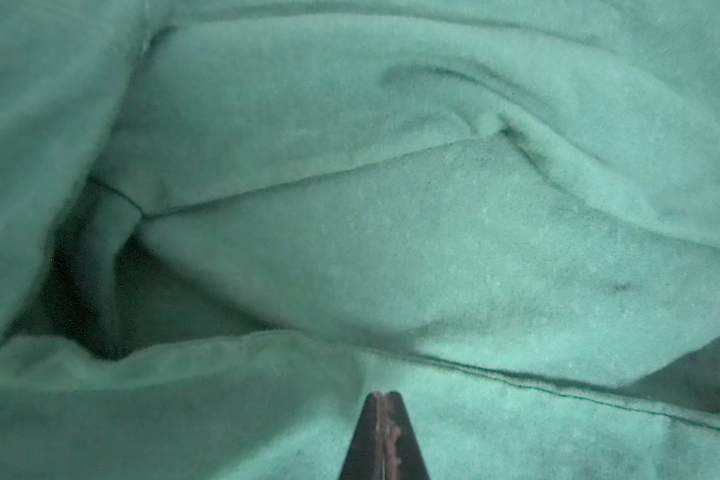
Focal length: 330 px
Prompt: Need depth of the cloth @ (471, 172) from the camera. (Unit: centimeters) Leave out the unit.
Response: 12.9

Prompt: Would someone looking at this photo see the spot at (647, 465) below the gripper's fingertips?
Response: yes

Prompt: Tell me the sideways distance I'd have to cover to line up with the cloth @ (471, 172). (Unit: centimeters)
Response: right 3.6

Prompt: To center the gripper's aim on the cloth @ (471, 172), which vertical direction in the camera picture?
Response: up

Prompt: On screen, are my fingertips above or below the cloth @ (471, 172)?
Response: below

